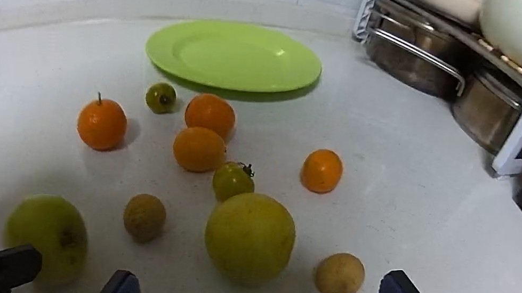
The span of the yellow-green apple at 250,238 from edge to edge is 48 mm.
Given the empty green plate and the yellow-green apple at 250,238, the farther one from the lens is the empty green plate.
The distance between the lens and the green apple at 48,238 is 136 mm.
